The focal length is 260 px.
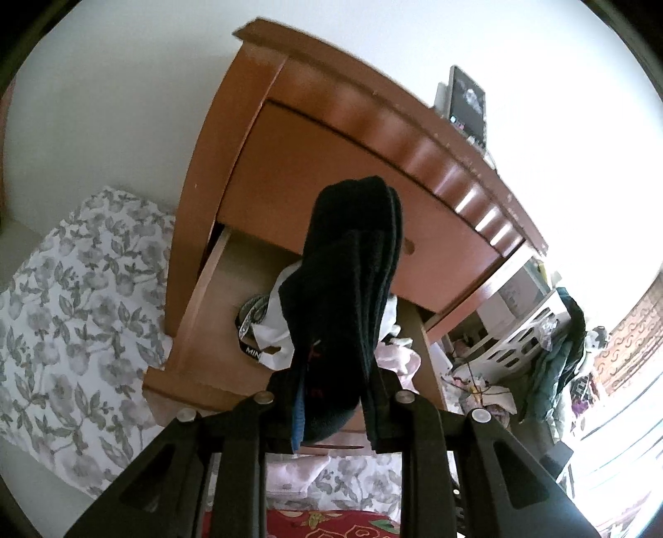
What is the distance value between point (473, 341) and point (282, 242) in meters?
1.096

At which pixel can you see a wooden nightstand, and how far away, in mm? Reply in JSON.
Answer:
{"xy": [332, 137], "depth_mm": 215}

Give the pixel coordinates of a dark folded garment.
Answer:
[352, 282]

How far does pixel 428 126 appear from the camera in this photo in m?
0.184

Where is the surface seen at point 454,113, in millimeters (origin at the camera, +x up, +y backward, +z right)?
(207, -229, 151)

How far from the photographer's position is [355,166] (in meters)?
0.238

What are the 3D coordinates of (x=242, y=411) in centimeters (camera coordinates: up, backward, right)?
(-4.1, -7.1, -2.8)

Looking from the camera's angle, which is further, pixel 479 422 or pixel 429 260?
pixel 429 260

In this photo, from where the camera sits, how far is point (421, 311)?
455mm

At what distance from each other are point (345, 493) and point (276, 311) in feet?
1.231

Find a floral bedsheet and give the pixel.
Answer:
(62, 331)

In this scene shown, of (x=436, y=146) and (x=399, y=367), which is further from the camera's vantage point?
(x=399, y=367)

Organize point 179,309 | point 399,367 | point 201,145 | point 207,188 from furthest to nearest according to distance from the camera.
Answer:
point 179,309 > point 399,367 > point 207,188 > point 201,145

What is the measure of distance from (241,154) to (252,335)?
0.685 ft

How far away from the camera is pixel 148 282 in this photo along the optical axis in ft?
1.436

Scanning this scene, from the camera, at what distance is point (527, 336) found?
2.414 ft

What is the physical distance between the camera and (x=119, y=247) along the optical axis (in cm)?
43.8

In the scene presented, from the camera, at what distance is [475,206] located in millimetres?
266

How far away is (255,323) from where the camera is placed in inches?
12.23

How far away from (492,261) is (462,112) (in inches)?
8.70
